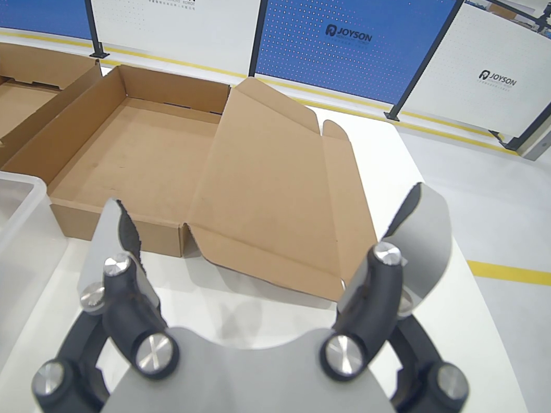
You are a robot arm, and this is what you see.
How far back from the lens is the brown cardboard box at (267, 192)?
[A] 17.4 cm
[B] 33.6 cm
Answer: B
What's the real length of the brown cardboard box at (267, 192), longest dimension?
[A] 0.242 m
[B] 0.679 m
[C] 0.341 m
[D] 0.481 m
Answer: D
